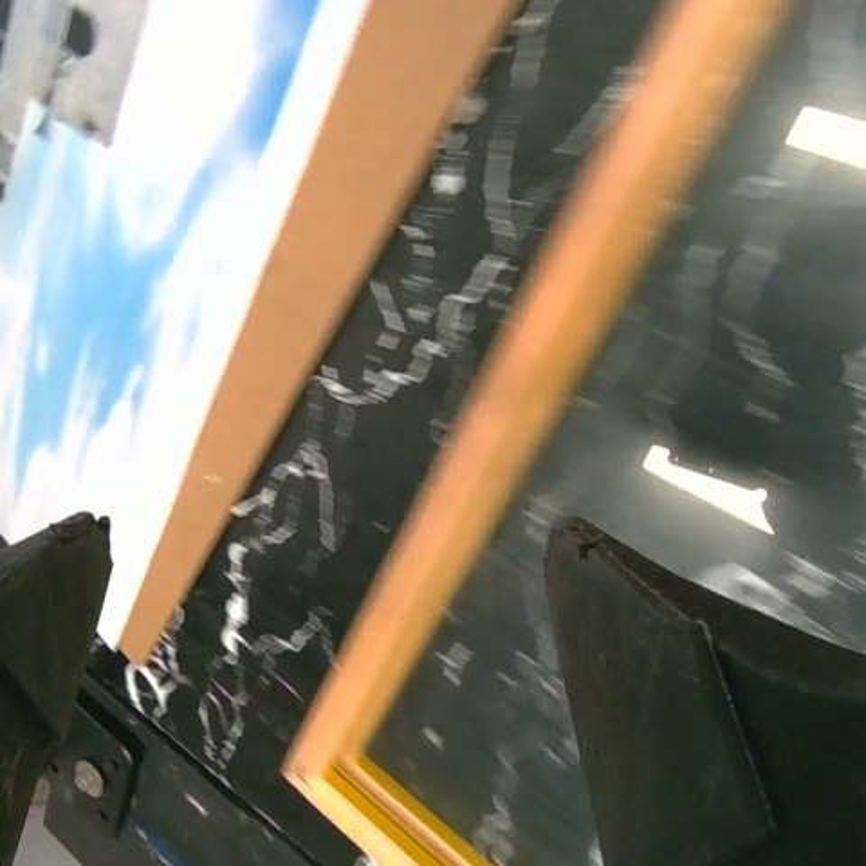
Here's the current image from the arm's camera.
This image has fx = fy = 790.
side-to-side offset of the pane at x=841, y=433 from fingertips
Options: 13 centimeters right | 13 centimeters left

13 centimeters right

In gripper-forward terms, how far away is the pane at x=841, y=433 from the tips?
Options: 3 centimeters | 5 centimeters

5 centimeters

